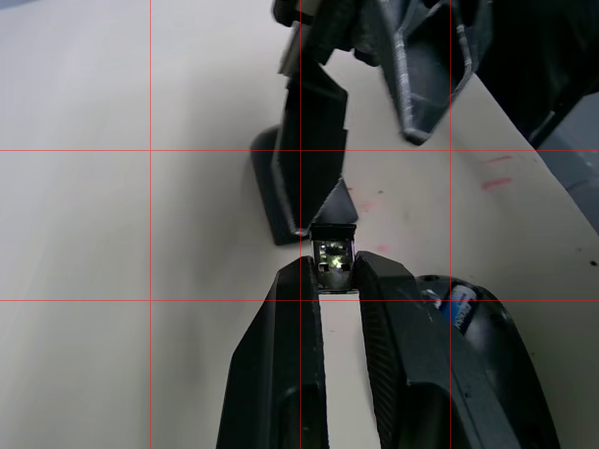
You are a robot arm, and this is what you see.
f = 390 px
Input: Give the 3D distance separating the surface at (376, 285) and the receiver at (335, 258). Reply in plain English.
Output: Close to 26 millimetres.
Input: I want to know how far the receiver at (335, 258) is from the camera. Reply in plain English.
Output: Its depth is about 103 millimetres.
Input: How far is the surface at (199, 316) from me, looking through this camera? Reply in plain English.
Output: Somewhere near 221 millimetres.
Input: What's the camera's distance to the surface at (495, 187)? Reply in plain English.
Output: Its depth is about 251 millimetres.
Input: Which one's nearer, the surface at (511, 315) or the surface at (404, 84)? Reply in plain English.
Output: The surface at (404, 84) is nearer.
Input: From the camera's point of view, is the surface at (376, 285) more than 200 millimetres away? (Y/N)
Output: N
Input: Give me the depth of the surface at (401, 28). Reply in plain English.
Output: The surface at (401, 28) sits about 73 millimetres away.
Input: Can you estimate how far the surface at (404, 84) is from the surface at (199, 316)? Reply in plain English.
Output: Around 185 millimetres, point to point.
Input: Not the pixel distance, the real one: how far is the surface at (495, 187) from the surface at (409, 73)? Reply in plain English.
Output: Roughly 208 millimetres in a straight line.
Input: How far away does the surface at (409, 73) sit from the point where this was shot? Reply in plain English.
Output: About 72 millimetres.
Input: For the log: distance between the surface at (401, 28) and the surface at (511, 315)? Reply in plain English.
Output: 181 millimetres
